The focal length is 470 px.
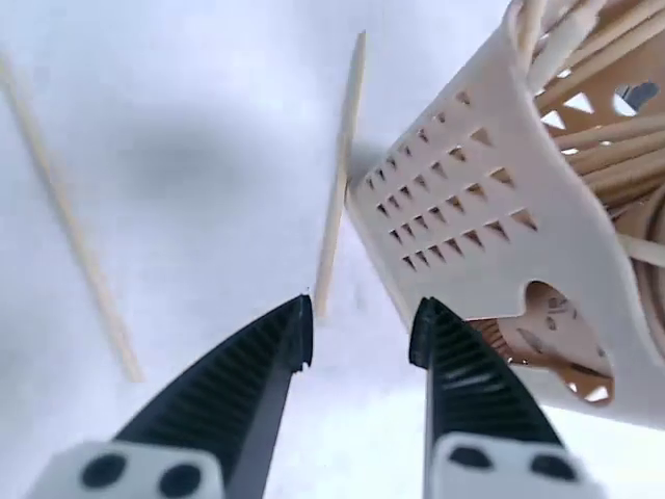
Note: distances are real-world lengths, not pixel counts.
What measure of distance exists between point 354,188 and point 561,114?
11.8cm

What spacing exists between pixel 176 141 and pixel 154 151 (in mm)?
13

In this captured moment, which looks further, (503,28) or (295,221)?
(295,221)

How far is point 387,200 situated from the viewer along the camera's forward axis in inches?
9.48

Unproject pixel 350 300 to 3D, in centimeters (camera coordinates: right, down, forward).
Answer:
(0.5, 2.9, 26.9)

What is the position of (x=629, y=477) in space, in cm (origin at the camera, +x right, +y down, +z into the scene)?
(18.3, 14.5, 29.6)

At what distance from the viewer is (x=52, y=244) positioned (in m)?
0.230

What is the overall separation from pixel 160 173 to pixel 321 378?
5.55 inches

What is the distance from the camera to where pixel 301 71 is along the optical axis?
11.47 inches

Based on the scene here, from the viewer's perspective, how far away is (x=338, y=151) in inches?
11.29

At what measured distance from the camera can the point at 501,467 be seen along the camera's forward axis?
74 millimetres

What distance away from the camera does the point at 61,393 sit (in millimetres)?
219

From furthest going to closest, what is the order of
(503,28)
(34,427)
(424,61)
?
(424,61) → (34,427) → (503,28)

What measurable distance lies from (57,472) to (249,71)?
0.833 feet

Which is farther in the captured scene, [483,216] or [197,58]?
[197,58]

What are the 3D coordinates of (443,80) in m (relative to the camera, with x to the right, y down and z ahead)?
(0.070, -0.116, 0.321)

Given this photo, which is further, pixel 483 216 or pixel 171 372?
pixel 171 372

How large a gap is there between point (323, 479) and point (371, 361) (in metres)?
0.066

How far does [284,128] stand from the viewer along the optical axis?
27.9cm

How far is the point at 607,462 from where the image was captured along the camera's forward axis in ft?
0.966

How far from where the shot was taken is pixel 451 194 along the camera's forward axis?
0.188 m

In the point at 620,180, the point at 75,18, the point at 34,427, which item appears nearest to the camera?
the point at 620,180

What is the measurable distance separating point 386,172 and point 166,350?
141 millimetres
